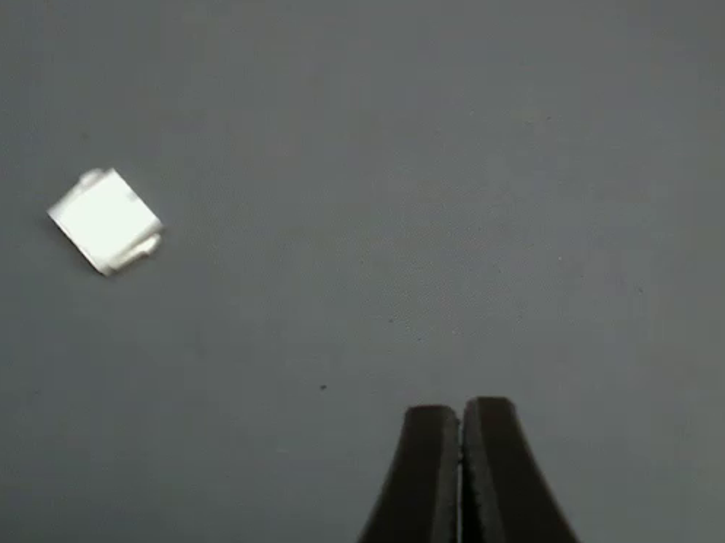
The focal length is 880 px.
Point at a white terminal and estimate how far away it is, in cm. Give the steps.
Location: (107, 222)
Endpoints: (75, 186), (139, 258)
Size in pixels = sqrt((139 - 75)^2 + (258 - 186)^2) = 96 px
Actual size: about 3.1 cm
Depth = focal length * actual size / size in pixels = 880 * 3.1 / 96 = 28.4 cm
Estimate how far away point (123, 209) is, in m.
0.283
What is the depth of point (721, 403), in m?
0.300
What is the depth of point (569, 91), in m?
0.318
